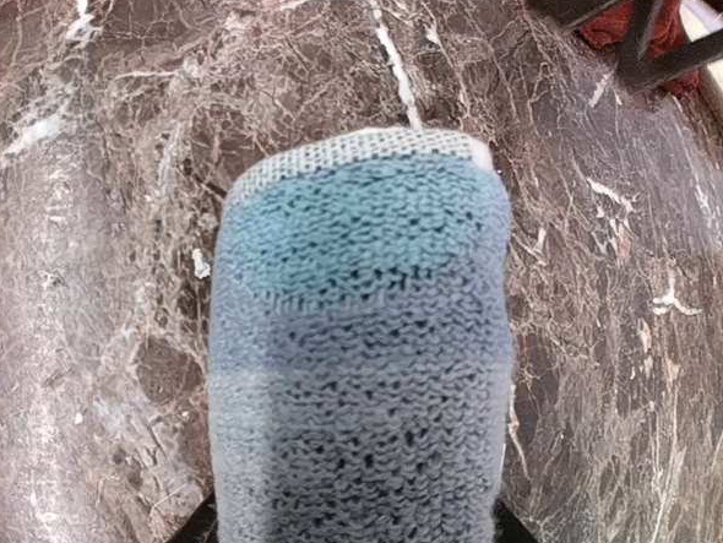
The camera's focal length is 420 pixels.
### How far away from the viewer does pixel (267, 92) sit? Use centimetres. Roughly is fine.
12 centimetres

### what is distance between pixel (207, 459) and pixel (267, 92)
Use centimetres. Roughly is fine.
11 centimetres

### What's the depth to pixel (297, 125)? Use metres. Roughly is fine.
0.12 metres

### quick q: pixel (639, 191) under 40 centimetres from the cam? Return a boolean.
true

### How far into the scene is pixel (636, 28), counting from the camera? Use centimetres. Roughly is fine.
13 centimetres

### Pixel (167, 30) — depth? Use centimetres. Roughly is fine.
11 centimetres

